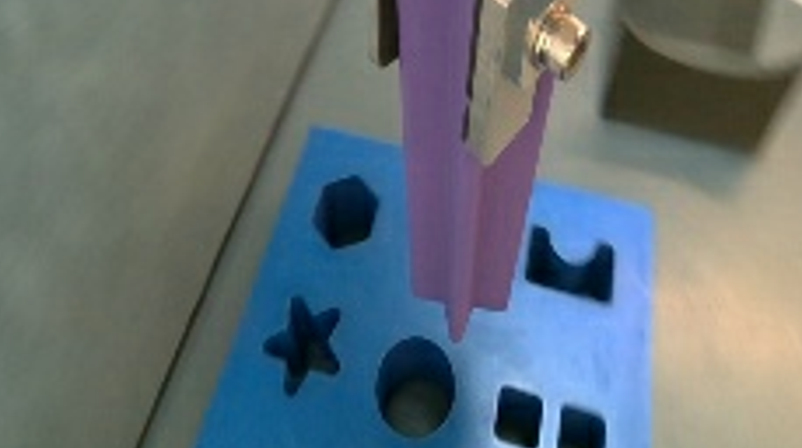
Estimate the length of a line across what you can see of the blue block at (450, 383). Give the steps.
Actual span ≈ 23.2 cm
Opposite edges: (222, 383), (649, 383)
Span in pixels = 649 − 222 = 427 px
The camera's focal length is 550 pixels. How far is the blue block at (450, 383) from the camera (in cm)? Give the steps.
Distance from the camera = focal length × actual span ÷ span in pixels = 550 × 23.2 ÷ 427 = 29.9 cm
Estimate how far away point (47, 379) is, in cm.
30.7
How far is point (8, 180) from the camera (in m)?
0.309
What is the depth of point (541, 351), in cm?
30.2
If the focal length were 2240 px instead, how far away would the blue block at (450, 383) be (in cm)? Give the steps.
Distance from the camera = focal length × actual span ÷ span in pixels = 2240 × 23.2 ÷ 427 = 121.7 cm
